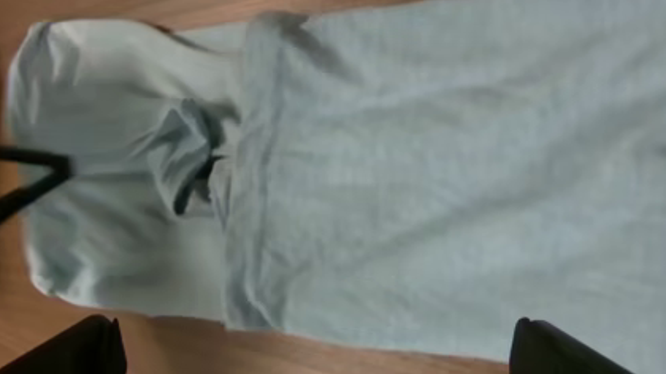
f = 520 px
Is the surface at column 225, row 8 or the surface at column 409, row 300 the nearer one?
the surface at column 409, row 300
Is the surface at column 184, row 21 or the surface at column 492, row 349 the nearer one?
the surface at column 492, row 349
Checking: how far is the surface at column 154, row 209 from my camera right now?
364 mm
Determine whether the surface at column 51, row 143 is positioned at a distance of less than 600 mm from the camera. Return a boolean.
true
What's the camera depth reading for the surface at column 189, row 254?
351 mm
